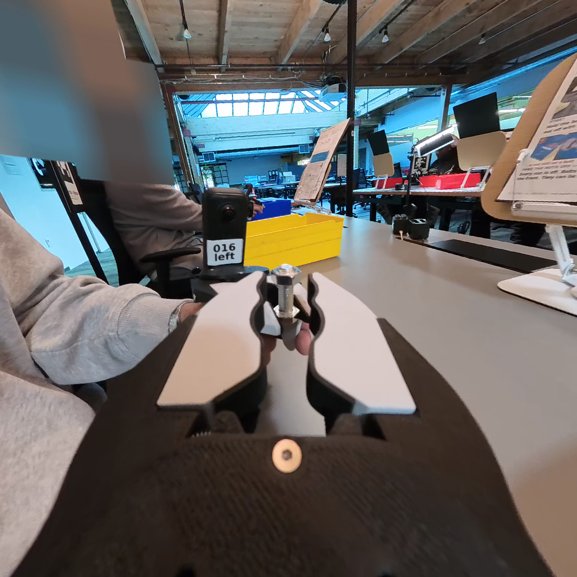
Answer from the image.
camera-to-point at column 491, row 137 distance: 1.60 meters
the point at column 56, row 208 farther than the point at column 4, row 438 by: 3.44 meters
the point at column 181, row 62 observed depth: 4.74 meters
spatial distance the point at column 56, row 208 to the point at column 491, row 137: 5.24 meters
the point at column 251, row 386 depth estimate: 0.07 meters
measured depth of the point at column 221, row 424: 0.06 meters
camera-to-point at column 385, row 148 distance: 2.51 meters
